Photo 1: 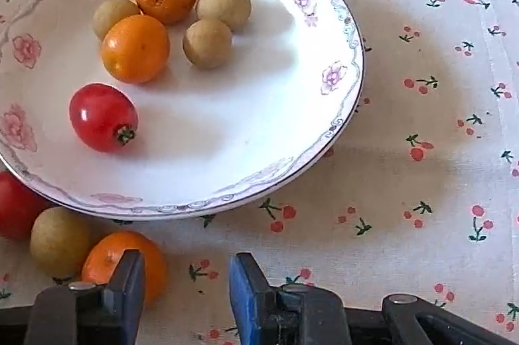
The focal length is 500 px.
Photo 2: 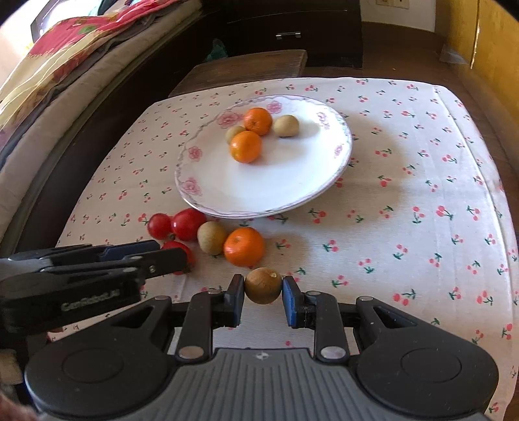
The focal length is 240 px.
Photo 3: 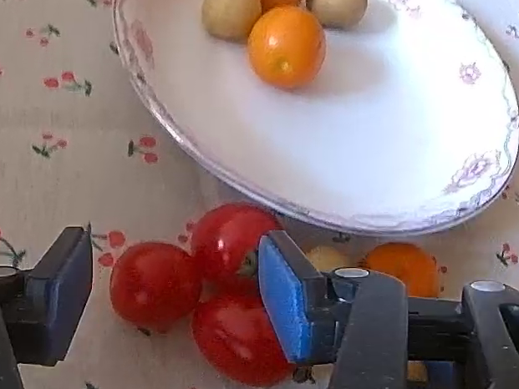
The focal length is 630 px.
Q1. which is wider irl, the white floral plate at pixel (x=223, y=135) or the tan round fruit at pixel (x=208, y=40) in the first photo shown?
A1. The white floral plate

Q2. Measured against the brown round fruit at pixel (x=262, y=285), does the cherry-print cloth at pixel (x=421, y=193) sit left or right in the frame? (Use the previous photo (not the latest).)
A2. Right

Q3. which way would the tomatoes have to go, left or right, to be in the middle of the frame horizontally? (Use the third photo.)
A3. Right

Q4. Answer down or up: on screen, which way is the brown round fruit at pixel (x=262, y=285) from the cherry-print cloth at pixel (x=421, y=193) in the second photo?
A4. Down

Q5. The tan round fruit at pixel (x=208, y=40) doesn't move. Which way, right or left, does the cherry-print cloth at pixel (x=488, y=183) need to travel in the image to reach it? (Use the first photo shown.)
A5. Left

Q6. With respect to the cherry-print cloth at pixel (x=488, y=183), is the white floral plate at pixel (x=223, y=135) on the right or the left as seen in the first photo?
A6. Left

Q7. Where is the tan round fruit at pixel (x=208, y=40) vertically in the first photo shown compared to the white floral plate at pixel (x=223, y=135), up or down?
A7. Up

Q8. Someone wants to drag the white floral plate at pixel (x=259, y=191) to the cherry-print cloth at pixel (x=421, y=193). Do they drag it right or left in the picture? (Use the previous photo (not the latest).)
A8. Right

